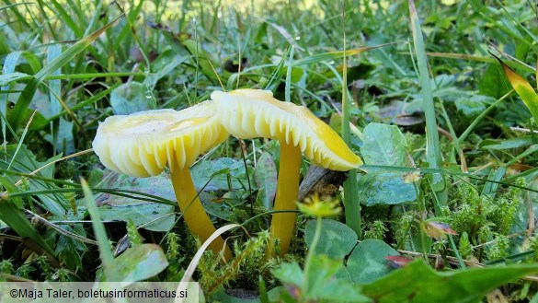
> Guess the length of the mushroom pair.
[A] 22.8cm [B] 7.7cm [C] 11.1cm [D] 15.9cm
B
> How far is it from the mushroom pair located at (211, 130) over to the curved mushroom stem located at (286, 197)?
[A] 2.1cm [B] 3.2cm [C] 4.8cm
B
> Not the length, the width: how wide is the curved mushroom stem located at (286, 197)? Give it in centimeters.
0.6cm
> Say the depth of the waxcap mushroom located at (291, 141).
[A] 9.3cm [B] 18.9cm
B
